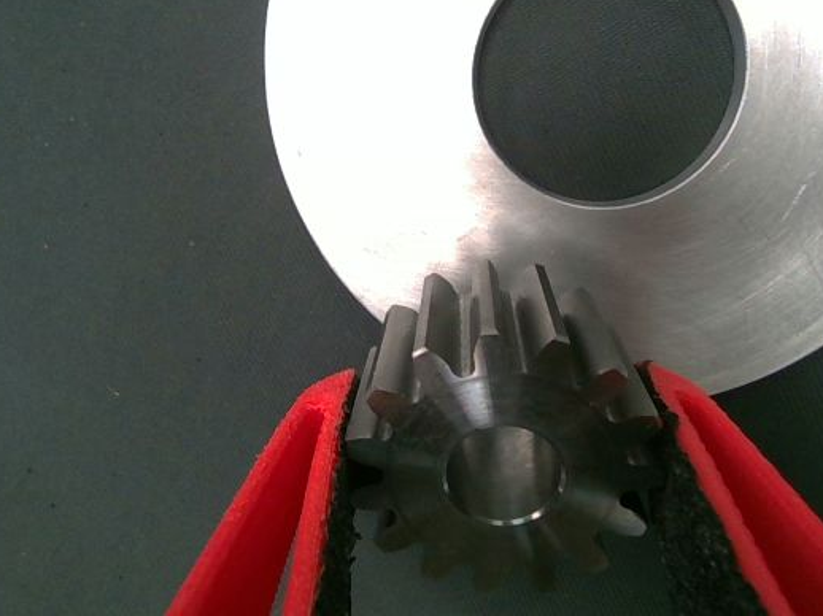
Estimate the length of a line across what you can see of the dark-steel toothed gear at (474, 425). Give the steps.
Real span ≈ 4.0 cm
Edges: (350, 422), (655, 431)
Span in pixels = √((655 - 350)² + (431 - 422)²) = 305 px
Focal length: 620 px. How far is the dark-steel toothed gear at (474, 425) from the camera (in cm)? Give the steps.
Distance = focal length × real span / span in pixels = 620 × 4.0 / 305 = 8.1 cm
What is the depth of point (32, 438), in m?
0.158
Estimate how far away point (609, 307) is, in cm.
12.4
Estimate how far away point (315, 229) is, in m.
0.128
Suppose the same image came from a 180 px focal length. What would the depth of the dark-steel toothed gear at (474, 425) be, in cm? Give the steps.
Distance = focal length × real span / span in pixels = 180 × 4.0 / 305 = 2.4 cm
